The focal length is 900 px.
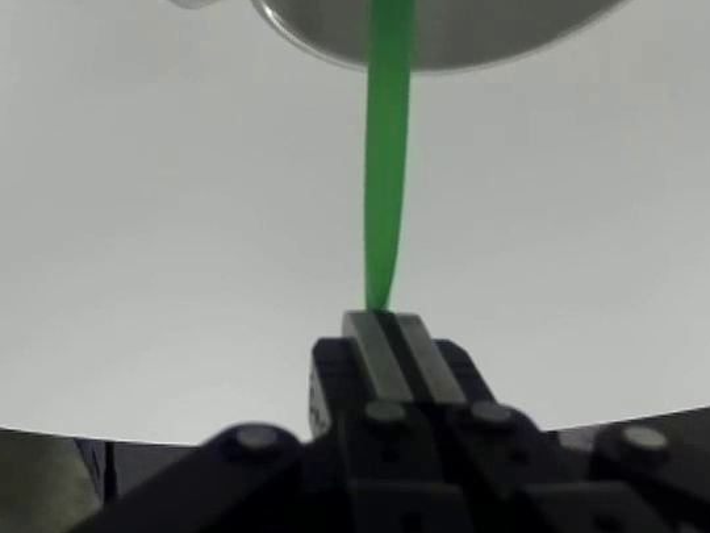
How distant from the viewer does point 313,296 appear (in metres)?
0.539

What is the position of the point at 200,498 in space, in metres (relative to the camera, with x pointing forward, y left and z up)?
(0.106, 0.018, -0.028)

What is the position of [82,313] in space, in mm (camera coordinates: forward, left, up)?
(524, 164, -29)

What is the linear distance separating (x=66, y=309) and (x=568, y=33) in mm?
396

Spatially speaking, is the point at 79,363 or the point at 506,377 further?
the point at 506,377

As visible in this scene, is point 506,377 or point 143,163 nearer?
point 143,163

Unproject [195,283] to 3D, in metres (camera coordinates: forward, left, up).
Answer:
(0.507, 0.092, -0.010)

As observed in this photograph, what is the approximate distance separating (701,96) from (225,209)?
216mm

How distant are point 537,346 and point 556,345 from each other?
0.042 feet

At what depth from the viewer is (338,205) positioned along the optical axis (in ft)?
1.489

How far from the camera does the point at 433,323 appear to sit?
0.595 meters

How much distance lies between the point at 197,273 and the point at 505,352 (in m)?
0.251

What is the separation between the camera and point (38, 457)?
4.544 ft

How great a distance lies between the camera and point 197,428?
73.6 centimetres

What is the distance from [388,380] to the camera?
14.4 centimetres

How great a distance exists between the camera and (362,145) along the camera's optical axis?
0.410m

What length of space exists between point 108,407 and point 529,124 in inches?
16.05

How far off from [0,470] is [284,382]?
2.948 feet

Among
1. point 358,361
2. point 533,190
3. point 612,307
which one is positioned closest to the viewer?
point 358,361

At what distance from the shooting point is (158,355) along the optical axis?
0.593 m

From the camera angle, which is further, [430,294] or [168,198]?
[430,294]

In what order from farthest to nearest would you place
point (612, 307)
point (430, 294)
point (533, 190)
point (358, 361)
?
point (612, 307)
point (430, 294)
point (533, 190)
point (358, 361)

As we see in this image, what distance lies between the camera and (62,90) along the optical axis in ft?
1.137
